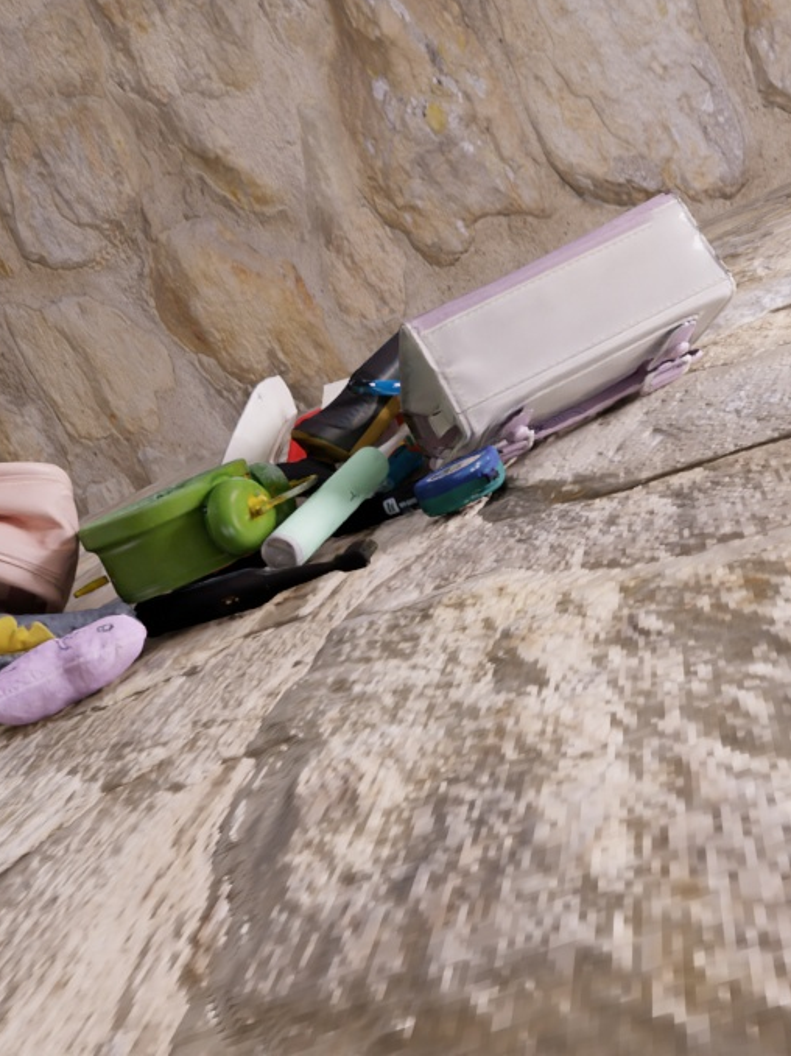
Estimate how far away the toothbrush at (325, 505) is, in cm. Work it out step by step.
Opposite edges: (267, 567), (408, 432)
Actual size parallel to the image plane: about 12.6 cm
Apparent size = sqrt((408 - 267)^2 + (567 - 432)^2) = 195 px
Focal length: about 1430 px
Depth = focal length * actual size / apparent size = 1430 * 12.6 / 195 = 92.4 cm
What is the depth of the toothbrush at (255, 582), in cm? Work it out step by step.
Opposite edges: (141, 623), (376, 545)
Actual size parallel to the image plane: about 14.5 cm
Apparent size = sqrt((376 - 141)^2 + (623 - 545)^2) = 248 px
Depth = focal length * actual size / apparent size = 1430 * 14.5 / 248 = 83.6 cm
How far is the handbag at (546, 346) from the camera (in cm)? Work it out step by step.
Opposite edges: (404, 414), (717, 255)
Actual size parallel to the image plane: about 22.7 cm
Apparent size = sqrt((717 - 404)^2 + (414 - 255)^2) = 351 px
Depth = focal length * actual size / apparent size = 1430 * 22.7 / 351 = 92.5 cm
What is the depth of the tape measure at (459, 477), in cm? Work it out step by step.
Opposite edges: (417, 505), (504, 464)
Actual size parallel to the image plane: about 5.6 cm
Apparent size = sqrt((504 - 417)^2 + (505 - 464)^2) = 96 px
Depth = focal length * actual size / apparent size = 1430 * 5.6 / 96 = 83.4 cm
